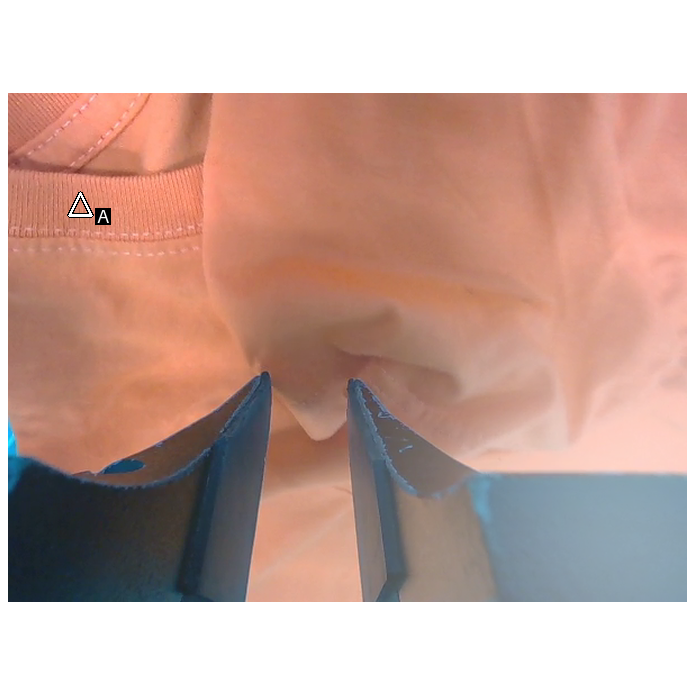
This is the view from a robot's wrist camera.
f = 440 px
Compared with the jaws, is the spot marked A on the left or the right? Left, judging by the image.
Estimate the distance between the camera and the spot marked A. Close to 12.7 centimeters.
